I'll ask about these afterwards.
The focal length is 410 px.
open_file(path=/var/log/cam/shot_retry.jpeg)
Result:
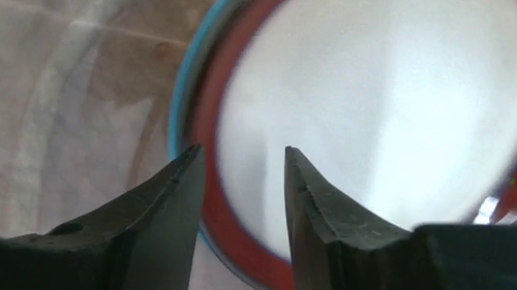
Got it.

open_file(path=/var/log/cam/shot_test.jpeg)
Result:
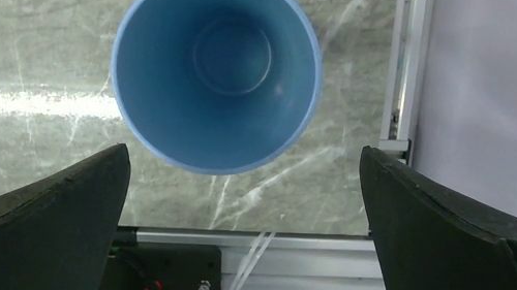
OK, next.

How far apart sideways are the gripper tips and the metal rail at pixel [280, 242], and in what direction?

0.027m right

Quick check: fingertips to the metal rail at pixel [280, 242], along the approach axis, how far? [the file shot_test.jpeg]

0.064m

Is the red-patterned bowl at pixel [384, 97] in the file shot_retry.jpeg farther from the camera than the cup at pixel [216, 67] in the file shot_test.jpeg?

No

